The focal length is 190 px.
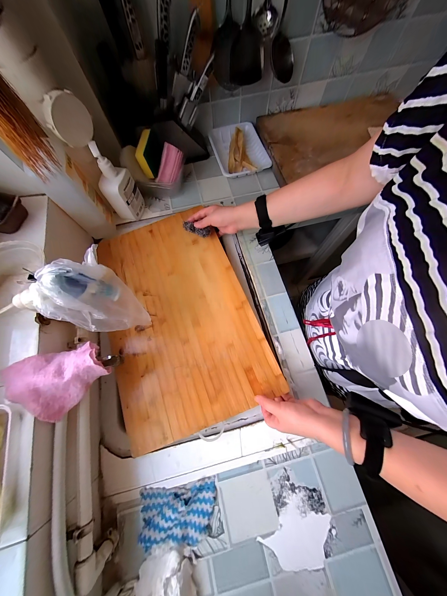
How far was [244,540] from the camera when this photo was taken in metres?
0.347

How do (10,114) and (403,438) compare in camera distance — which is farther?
(403,438)

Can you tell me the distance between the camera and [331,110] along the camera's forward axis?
0.702 metres

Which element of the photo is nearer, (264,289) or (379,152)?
(379,152)

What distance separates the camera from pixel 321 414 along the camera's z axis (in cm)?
31.0

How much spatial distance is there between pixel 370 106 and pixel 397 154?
814 millimetres

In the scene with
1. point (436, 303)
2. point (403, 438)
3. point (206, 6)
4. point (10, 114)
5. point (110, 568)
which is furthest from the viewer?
point (206, 6)

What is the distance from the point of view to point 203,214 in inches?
19.72

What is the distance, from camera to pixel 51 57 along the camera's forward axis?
0.369m

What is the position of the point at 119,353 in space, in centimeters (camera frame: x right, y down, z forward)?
(-24.6, 13.3, 44.9)

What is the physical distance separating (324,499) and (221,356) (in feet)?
1.080

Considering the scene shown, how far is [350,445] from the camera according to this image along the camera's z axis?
10.83 inches

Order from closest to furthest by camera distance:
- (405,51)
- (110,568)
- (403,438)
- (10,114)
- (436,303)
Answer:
(436,303) < (10,114) < (403,438) < (110,568) < (405,51)

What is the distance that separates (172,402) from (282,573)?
1.121ft

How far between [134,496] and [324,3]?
1226 millimetres

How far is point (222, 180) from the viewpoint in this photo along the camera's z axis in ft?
2.155

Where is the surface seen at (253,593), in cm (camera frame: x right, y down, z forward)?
(5.2, 50.5, 32.4)

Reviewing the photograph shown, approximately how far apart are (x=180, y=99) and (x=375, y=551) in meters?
1.131

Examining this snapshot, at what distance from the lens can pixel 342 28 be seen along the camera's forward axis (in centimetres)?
56.0

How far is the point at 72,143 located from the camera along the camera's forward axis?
408 millimetres

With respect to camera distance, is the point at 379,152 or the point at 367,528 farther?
the point at 367,528

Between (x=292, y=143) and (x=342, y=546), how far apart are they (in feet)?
3.363

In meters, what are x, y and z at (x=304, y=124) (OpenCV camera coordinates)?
(0.286, -0.615, 0.672)
